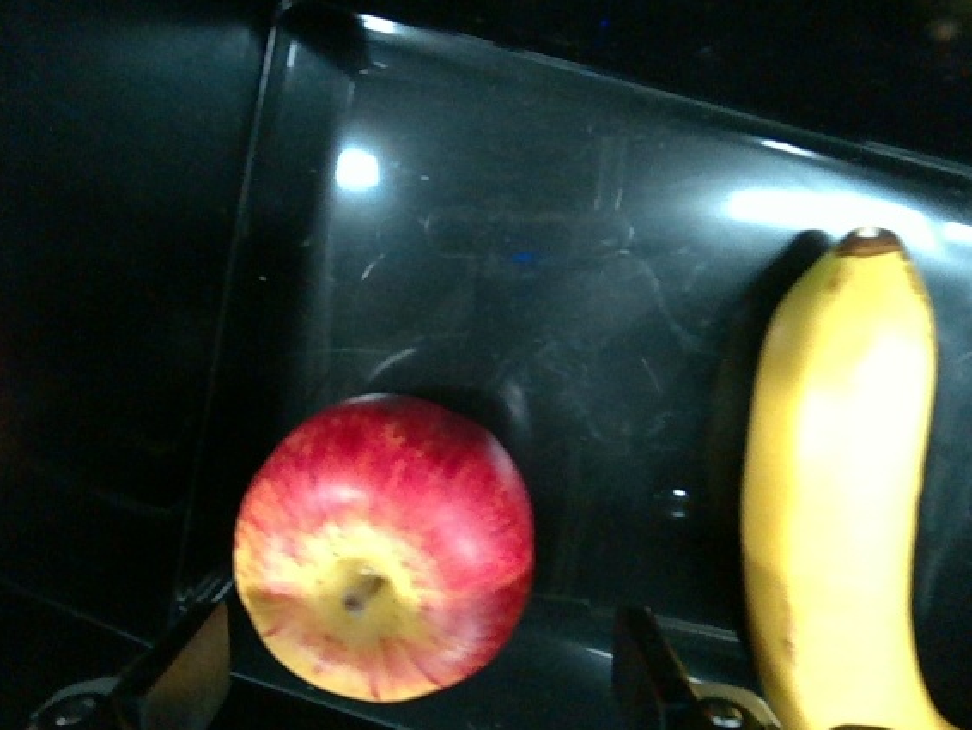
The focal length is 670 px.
Which way would a fan aimed from the banana at the apple push the air, left or right as seen by the camera?
Left
If one arm comes in from the left edge of the photo and another from the right, which arm is nearer to the banana, right or left?
Right
